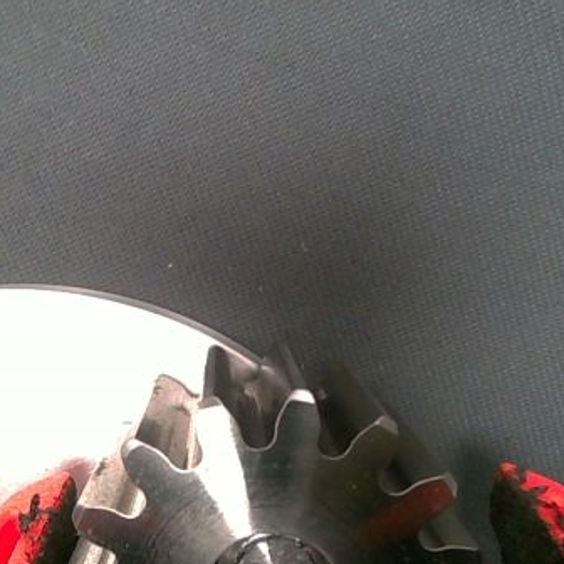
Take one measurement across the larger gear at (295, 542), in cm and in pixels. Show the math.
True size ≈ 4.8 cm
Edges: (80, 537), (476, 548)
Size in pixels = √((476 - 80)² + (548 - 537)²) = 396 px
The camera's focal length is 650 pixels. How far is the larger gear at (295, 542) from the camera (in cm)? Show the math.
Distance = focal length × true size / size in pixels = 650 × 4.8 / 396 = 7.9 cm
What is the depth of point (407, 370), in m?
0.11
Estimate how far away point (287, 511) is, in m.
0.08
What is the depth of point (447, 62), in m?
0.10
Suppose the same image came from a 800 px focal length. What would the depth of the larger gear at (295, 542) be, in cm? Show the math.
Distance = focal length × true size / size in pixels = 800 × 4.8 / 396 = 9.7 cm
